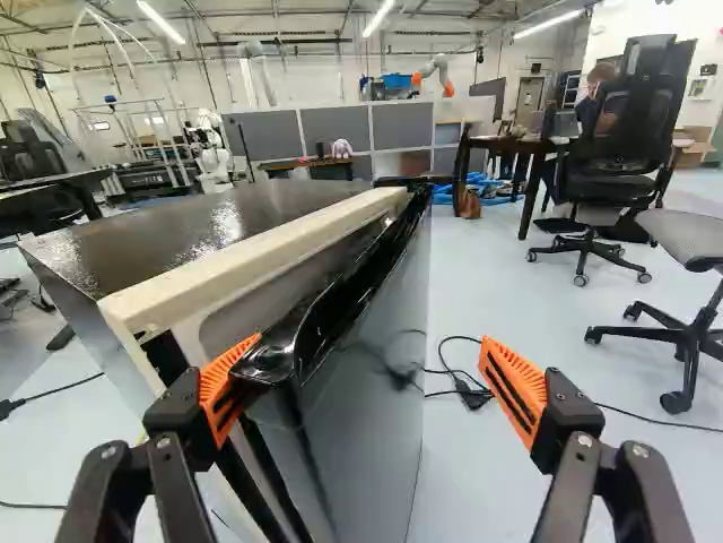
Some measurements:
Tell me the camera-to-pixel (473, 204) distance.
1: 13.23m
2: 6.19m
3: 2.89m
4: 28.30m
3
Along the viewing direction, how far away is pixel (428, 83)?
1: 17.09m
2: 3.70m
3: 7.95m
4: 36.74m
2
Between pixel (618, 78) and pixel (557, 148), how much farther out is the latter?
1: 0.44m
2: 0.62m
1
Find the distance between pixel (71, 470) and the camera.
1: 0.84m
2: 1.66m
1
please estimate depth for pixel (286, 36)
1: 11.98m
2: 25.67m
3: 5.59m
3
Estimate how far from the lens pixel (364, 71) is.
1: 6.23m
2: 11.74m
1
